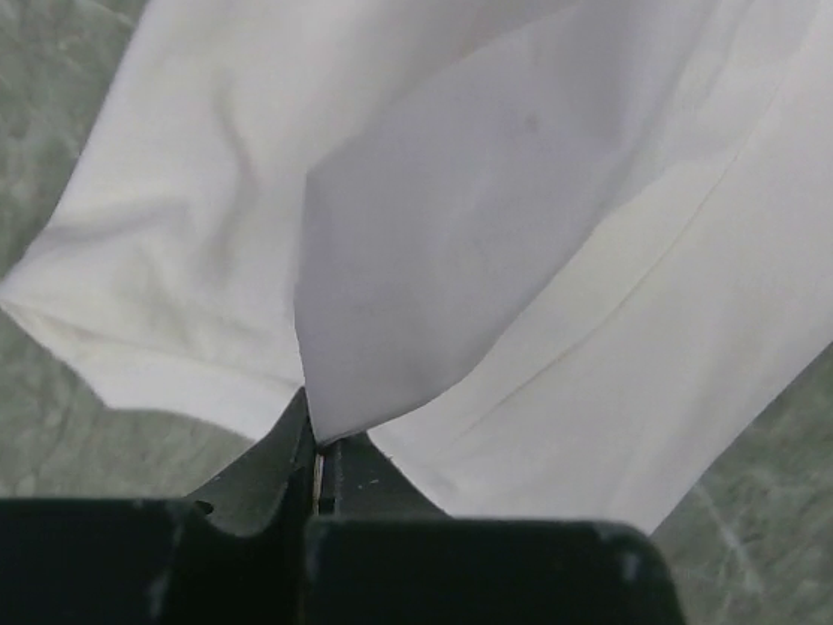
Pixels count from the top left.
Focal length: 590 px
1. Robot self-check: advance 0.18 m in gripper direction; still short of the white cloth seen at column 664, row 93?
Nope
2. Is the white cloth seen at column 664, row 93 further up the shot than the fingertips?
Yep
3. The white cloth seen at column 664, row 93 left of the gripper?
Nope
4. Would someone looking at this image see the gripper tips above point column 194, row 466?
Yep
